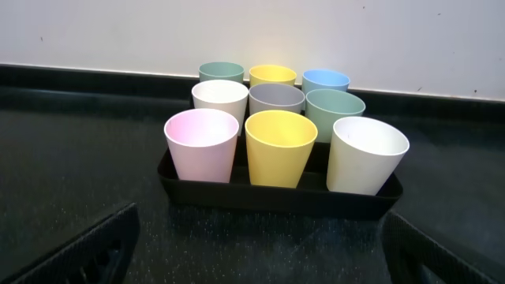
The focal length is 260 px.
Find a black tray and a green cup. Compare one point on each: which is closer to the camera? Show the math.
Black tray: pixel (311, 200), depth ≈ 27.4 cm
Green cup: pixel (209, 70), depth ≈ 43.1 cm
Comparison: 27.4 < 43.1
Closer to the camera: black tray
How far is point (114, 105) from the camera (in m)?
0.47
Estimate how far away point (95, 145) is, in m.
0.37
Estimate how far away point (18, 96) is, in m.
0.48
